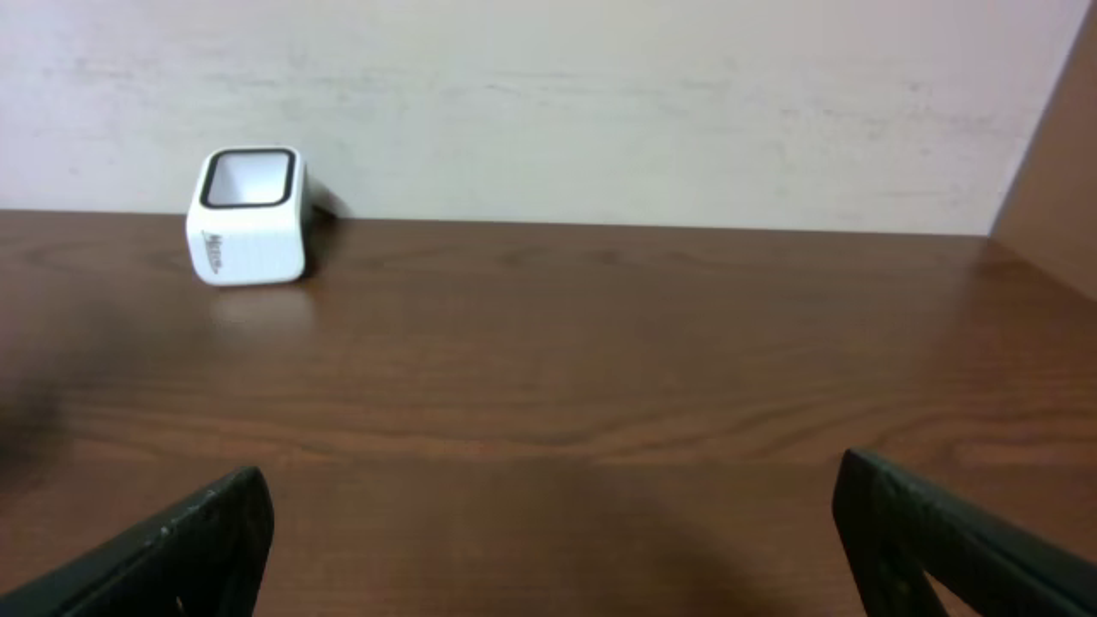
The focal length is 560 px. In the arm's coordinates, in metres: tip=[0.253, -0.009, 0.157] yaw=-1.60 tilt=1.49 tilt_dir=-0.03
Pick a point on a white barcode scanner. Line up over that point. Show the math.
White barcode scanner: at (249, 213)
Where the gripper would land: below the image
Error right in the image: about -0.240 m
Error up in the image: about 0.363 m
Image right, in the arm's axes = (cos(yaw), sin(yaw)) = (cos(-1.60), sin(-1.60)) = (-0.029, -1.000)
Image up, in the arm's axes = (-sin(yaw), cos(yaw)) = (1.000, -0.029)
Move = error right * image right + error up * image up = -0.240 * (-0.029, -1.000) + 0.363 * (1.000, -0.029) = (0.370, 0.229) m
Goal = tip + move = (0.253, -0.009) + (0.370, 0.229) = (0.623, 0.220) m
Distance to move = sqrt(0.370^2 + 0.229^2) = 0.435 m
Lined up already (within 0.02 m)? 0.435 >= 0.02, so no
